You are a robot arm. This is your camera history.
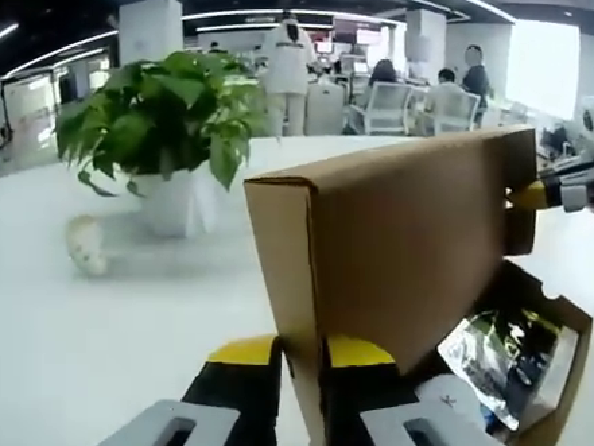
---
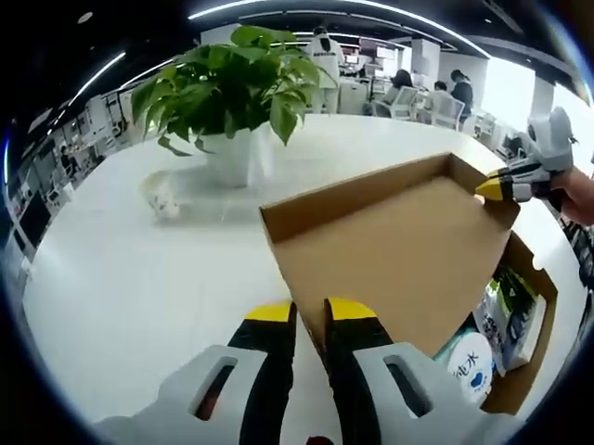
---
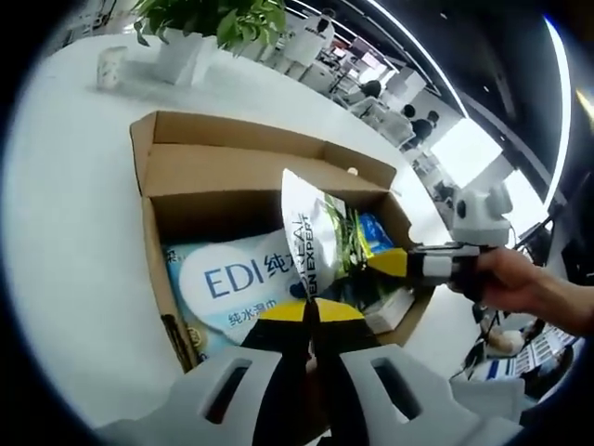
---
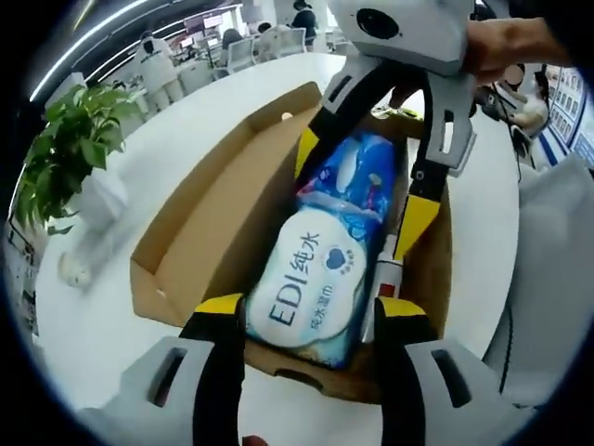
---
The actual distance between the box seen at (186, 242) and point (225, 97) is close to 0.56 metres.
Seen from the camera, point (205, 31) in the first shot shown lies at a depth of 4.97 metres.
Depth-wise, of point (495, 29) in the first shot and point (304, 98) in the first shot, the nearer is point (304, 98) in the first shot.
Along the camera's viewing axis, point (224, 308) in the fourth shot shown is 0.09 metres out.
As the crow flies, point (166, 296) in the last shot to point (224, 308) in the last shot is 0.10 metres.
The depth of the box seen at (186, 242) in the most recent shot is 0.18 metres.
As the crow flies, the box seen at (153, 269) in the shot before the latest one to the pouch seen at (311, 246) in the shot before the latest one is 0.09 metres.
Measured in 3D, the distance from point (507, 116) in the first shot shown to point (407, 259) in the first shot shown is 5.24 metres.
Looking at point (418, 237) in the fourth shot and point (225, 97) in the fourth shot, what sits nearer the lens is point (418, 237) in the fourth shot.
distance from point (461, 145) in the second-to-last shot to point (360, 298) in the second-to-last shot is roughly 6.07 metres
